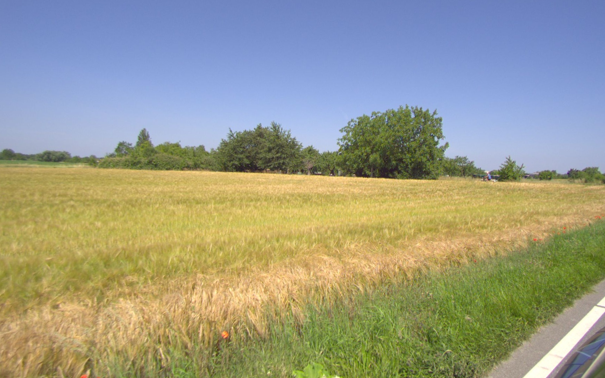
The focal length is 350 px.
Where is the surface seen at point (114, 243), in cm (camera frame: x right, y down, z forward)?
(-434, 122, 816)

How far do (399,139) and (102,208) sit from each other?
130 feet

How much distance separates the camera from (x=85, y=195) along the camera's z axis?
55.2 ft

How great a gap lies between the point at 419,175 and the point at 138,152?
51897 mm

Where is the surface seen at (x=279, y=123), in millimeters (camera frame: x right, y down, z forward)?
(-3771, -10328, 56568)

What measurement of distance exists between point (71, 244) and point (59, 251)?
257 millimetres

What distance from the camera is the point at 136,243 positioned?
799 centimetres

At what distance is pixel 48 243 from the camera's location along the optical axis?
7549 millimetres

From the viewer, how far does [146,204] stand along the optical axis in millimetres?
13665

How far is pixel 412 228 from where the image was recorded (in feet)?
30.8

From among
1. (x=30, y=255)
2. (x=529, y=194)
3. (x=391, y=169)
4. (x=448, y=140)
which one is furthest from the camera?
(x=391, y=169)

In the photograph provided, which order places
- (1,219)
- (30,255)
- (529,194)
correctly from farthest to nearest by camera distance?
(529,194)
(1,219)
(30,255)

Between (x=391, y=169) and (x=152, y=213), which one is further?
(x=391, y=169)

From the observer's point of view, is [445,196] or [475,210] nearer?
[475,210]

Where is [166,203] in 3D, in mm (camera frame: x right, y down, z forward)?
(-5518, 557, 14188)

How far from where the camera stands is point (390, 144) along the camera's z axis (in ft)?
151

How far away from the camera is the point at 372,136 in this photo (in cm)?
4862

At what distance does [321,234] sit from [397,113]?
4283cm

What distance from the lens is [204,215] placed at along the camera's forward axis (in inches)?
487

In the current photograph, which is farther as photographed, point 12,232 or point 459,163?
point 459,163

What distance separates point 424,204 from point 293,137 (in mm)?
38745

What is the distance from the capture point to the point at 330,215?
1443 cm

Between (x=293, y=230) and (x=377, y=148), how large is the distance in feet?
139
